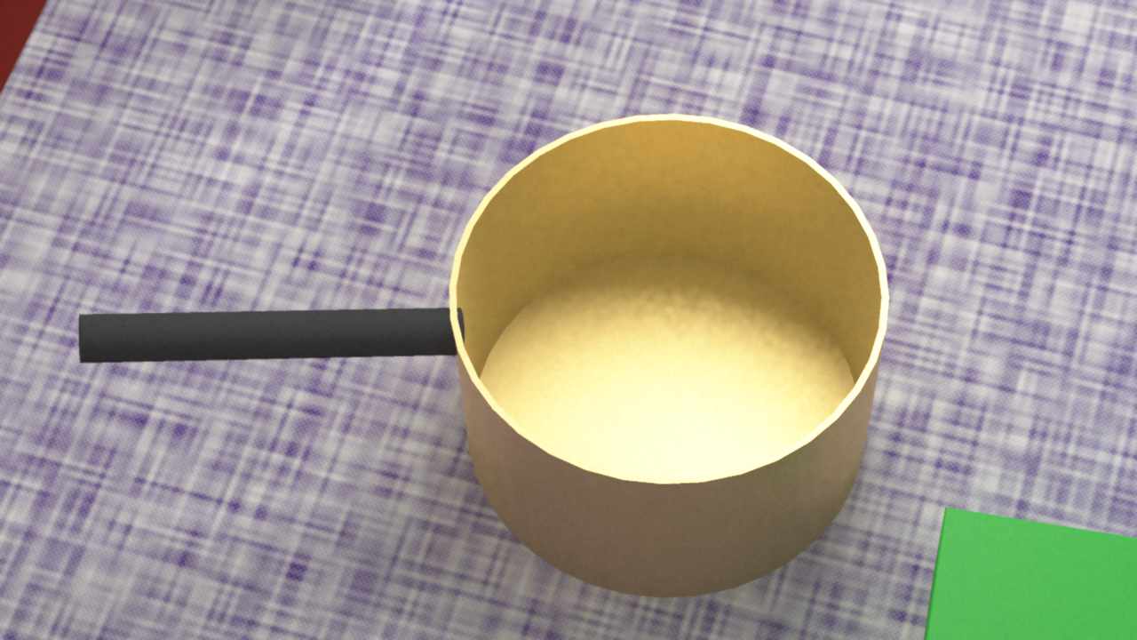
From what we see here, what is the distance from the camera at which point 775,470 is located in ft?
4.428

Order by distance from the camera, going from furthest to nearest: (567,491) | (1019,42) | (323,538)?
(1019,42), (323,538), (567,491)

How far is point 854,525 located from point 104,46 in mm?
481

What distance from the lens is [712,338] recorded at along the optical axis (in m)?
1.507

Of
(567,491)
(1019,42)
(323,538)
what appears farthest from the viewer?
(1019,42)

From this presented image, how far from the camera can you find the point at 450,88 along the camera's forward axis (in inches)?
62.87

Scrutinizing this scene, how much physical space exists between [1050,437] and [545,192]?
0.892 feet

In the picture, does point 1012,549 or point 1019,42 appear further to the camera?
point 1019,42

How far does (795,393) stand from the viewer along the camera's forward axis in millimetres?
1489

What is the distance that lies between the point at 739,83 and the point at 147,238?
1.041 feet

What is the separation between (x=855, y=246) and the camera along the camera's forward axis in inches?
56.15

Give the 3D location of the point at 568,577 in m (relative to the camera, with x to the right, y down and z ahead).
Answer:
(0.000, 0.122, 1.442)

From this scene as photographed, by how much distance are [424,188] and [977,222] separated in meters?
0.282

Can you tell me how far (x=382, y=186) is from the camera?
61.59 inches

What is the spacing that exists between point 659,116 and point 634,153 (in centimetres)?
2.8

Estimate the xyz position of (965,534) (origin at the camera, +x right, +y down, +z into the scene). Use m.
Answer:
(0.179, 0.097, 1.375)

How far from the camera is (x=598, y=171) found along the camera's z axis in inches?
57.72

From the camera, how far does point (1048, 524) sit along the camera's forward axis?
4.517 feet

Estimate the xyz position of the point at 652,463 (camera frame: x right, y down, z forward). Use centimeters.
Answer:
(4.0, 6.9, 146.9)

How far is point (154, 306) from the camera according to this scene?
1528mm

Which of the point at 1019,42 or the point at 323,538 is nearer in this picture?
the point at 323,538

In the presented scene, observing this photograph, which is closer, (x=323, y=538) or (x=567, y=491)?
(x=567, y=491)

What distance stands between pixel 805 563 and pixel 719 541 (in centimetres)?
6.9
